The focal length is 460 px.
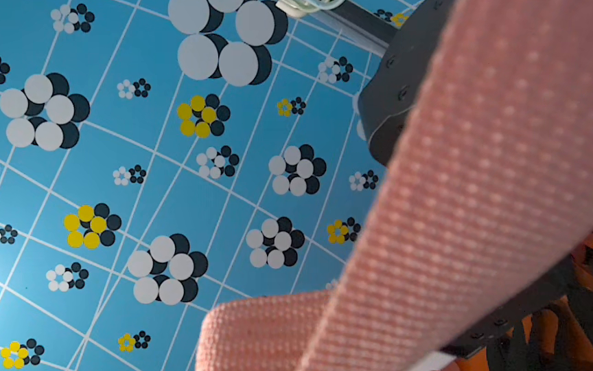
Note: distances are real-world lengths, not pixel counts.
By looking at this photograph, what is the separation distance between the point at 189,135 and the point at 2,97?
1.116 feet

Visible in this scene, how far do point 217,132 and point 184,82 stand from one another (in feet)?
0.354

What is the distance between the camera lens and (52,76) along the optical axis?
0.758 meters

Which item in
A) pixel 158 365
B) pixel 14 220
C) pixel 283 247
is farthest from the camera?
pixel 283 247

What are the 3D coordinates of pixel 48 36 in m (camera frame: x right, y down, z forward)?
(-0.434, -0.249, 0.757)

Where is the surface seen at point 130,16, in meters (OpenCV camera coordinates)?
(-0.302, -0.286, 0.821)

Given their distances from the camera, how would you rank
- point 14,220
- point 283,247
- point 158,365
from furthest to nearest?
point 283,247, point 158,365, point 14,220

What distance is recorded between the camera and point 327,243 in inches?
38.94

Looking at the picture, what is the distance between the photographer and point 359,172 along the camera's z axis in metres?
1.022

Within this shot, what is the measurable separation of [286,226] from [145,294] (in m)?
0.310

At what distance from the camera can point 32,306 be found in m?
0.730

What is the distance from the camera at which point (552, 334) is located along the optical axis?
2.010 ft

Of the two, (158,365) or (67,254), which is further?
(158,365)

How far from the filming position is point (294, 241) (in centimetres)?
95.8

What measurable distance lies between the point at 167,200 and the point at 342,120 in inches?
15.23

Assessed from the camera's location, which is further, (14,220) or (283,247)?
(283,247)

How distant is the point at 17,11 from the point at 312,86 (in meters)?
0.567

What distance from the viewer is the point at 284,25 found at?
3.120 feet

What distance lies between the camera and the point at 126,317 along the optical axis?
0.807 meters

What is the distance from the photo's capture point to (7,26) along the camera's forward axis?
2.385ft

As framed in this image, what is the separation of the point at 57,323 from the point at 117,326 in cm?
11.1

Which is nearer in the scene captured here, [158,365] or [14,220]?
[14,220]

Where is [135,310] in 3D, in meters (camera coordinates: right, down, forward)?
(-0.302, 0.221, 0.815)
